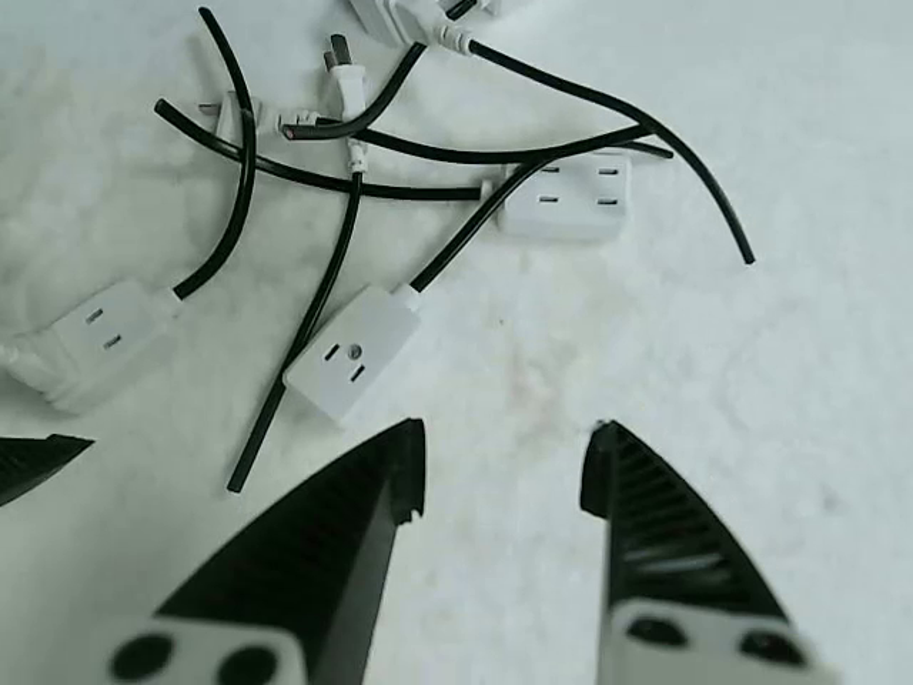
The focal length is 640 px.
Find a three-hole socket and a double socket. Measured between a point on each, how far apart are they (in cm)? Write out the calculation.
Three-hole socket: pixel (354, 353), depth: about 22.8 cm
Double socket: pixel (571, 193), depth: about 23.8 cm
Gap across the image: about 9.8 cm
Depth gap = 23.8 - 22.8 = 1.0 cm
Distance = sqrt(gap across the image^2 + depth gap^2) = sqrt(9.8^2 + 1.0^2) = 9.9 cm
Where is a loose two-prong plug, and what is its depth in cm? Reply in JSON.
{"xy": [340, 64], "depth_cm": 25.1}
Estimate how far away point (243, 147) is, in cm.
24.7
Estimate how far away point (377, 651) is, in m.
0.229
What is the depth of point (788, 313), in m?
0.254
